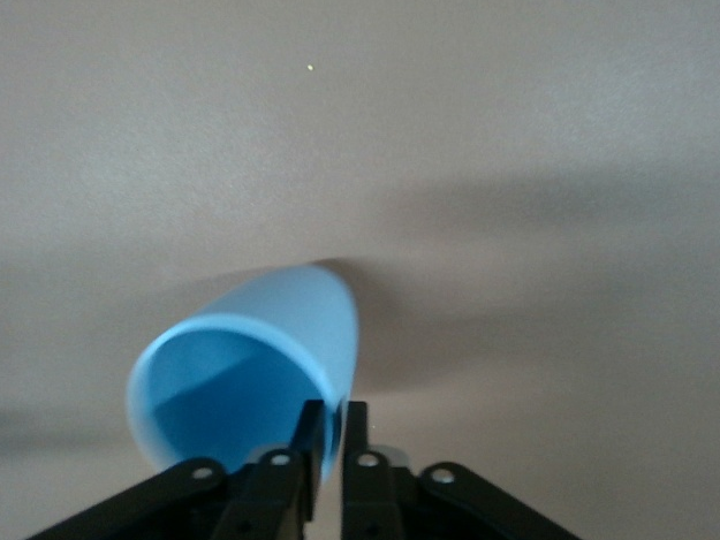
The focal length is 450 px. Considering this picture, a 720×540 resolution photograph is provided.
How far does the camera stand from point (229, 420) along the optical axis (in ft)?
0.617

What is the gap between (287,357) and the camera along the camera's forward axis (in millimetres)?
242

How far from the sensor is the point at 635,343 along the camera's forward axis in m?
0.272

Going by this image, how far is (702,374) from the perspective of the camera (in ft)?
0.900

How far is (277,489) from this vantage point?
4.05 inches

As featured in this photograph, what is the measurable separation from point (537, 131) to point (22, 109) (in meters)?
0.298

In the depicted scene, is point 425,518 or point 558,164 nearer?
point 425,518

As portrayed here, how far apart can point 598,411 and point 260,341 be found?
0.710 feet

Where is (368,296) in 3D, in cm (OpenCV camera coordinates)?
(0.5, 1.6, 27.3)

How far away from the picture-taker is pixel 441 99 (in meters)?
0.251

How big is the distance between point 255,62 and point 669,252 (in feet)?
0.869

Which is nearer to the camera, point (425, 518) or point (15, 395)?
point (425, 518)

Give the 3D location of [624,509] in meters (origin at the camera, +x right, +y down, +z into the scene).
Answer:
(0.178, 0.161, 0.293)

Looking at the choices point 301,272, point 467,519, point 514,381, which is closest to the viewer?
point 467,519

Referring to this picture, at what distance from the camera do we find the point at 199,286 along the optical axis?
27.6 centimetres

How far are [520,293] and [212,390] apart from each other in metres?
0.182

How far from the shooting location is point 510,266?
0.875ft

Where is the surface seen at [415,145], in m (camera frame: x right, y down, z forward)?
(0.032, -0.071, 0.256)

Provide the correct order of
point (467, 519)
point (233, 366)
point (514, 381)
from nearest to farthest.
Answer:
1. point (467, 519)
2. point (233, 366)
3. point (514, 381)

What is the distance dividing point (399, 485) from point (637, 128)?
24.1cm

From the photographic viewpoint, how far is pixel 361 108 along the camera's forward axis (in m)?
0.253

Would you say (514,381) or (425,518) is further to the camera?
(514,381)

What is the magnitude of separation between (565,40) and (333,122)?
134mm
